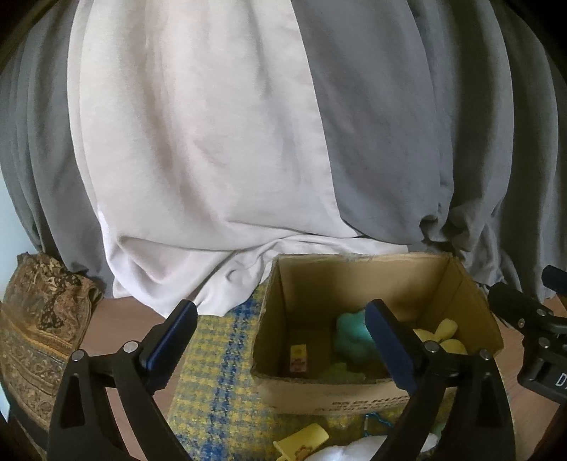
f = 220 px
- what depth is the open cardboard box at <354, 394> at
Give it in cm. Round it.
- The range from the camera to the open cardboard box at <354, 394> is 13 cm.
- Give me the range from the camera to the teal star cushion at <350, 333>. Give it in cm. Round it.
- The distance from the camera to the teal star cushion at <350, 333> is 26 cm.
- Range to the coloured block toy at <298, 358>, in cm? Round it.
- The z-distance from the camera to the coloured block toy at <298, 358> is 26 cm.
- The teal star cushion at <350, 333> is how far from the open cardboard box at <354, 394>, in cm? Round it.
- Measured in 3D, the distance from the open cardboard box at <354, 394> to the teal star cushion at <350, 333> is 13 cm.
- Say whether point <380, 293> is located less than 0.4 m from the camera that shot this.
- Yes
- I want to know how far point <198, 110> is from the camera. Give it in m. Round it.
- The camera sees point <198, 110> at a depth of 0.24 m.
